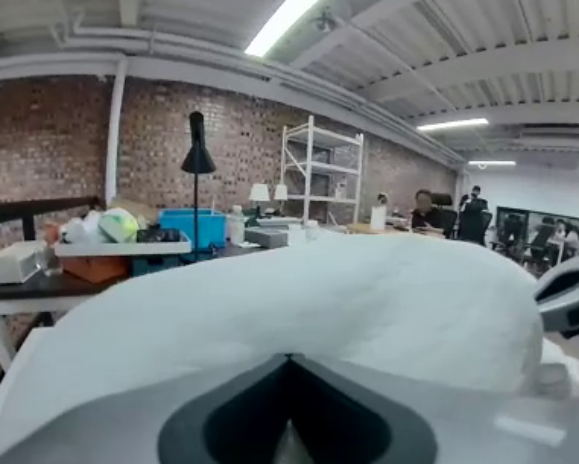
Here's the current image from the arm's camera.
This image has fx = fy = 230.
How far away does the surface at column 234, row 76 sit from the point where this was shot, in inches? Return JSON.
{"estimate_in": 105.1}
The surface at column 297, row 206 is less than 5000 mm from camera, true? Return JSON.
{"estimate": true}
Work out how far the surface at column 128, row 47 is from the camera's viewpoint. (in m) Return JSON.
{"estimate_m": 1.750}
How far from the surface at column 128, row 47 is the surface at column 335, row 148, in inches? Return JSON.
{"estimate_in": 123.8}
